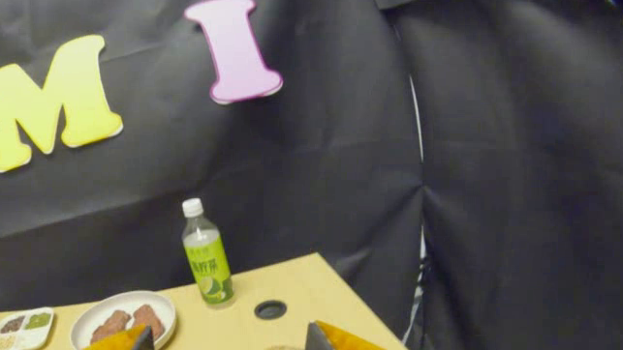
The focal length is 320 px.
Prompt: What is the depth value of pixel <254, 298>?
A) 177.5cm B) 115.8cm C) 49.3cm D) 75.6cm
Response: C) 49.3cm

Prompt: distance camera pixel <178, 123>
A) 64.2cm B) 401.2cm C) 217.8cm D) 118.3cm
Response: A) 64.2cm

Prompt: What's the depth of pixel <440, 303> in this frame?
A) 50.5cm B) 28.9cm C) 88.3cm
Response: C) 88.3cm

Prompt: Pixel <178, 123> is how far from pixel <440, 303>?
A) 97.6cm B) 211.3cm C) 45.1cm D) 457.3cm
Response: A) 97.6cm

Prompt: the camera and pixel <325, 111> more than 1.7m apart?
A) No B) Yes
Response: A) No

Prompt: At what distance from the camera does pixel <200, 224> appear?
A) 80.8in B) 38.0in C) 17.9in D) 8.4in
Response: C) 17.9in

